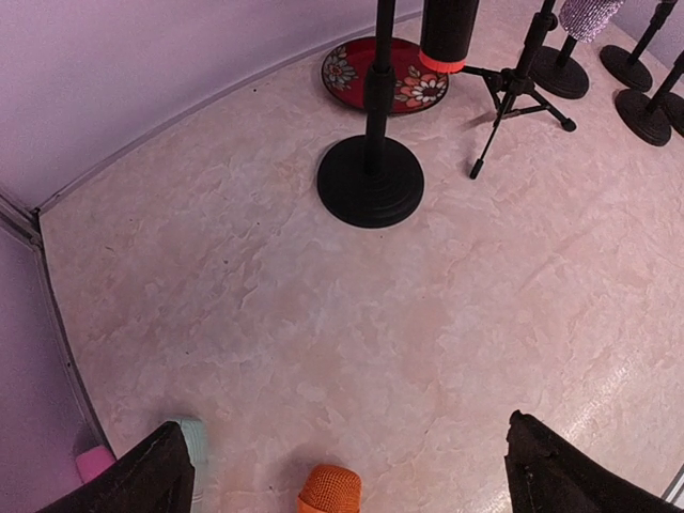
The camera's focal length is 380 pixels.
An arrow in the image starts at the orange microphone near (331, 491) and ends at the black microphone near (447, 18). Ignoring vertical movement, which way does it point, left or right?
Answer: right
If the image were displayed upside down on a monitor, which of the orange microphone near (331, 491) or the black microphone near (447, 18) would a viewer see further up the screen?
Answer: the orange microphone
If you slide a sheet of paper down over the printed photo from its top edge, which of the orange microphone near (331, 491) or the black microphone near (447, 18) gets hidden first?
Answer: the black microphone
